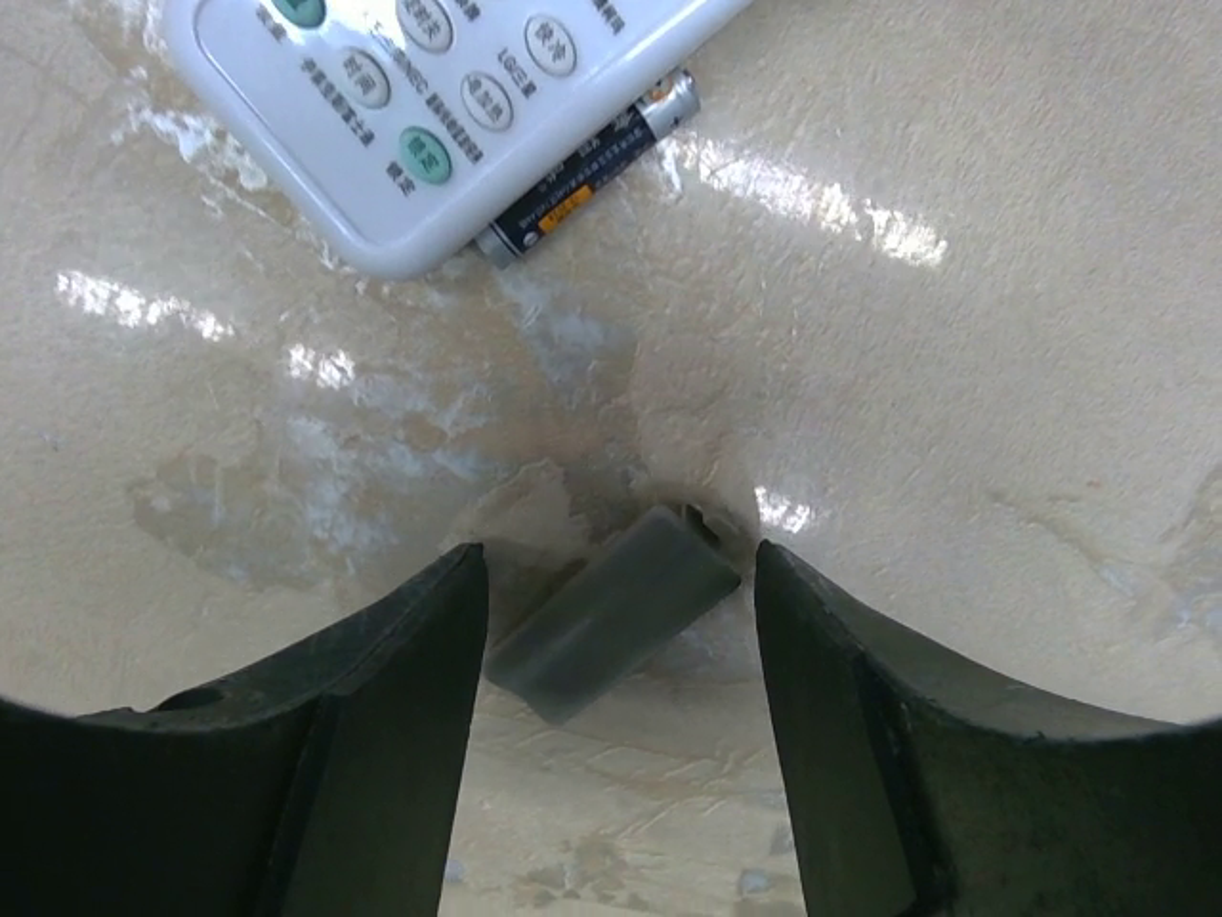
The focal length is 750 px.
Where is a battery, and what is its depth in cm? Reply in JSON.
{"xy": [600, 161], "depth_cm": 11.9}
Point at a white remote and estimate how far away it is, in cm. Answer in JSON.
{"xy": [405, 119], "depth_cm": 10.4}
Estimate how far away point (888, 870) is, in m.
0.074
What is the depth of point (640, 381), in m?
0.141
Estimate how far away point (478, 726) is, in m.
0.166
